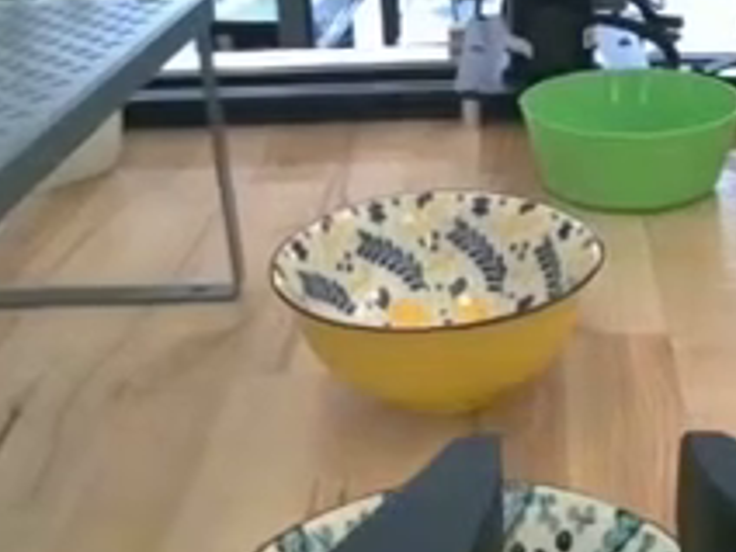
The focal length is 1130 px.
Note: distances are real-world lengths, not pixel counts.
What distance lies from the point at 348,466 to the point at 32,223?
0.301 m

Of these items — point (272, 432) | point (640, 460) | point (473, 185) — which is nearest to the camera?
point (640, 460)

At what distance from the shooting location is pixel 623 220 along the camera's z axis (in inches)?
22.19

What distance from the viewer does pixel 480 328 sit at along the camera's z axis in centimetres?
37.2

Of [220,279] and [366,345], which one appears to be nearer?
[366,345]

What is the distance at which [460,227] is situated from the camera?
1.519 feet

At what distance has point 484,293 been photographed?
459mm

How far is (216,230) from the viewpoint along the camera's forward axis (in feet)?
1.944

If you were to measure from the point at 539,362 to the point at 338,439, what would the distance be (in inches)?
3.06

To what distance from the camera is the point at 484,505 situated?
0.087 metres

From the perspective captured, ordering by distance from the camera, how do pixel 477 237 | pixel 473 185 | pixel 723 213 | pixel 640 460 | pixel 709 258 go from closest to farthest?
1. pixel 640 460
2. pixel 477 237
3. pixel 709 258
4. pixel 723 213
5. pixel 473 185

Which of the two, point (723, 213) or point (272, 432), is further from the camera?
point (723, 213)

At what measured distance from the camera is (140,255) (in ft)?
1.879

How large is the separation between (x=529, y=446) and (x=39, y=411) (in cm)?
19.1

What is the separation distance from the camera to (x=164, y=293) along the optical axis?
0.528 m

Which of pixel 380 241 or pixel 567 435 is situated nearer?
pixel 567 435

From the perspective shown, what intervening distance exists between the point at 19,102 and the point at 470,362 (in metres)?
0.164

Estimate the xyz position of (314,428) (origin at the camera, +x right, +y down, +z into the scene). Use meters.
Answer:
(-0.019, 0.056, 0.419)

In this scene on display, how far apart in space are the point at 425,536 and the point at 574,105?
0.578 m

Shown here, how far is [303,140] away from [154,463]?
13.63 inches

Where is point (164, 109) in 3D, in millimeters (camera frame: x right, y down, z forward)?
(-131, -110, 763)

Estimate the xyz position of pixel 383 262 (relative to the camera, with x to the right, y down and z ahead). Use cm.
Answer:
(0.8, -0.5, 46.1)

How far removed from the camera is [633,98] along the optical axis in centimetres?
63.7
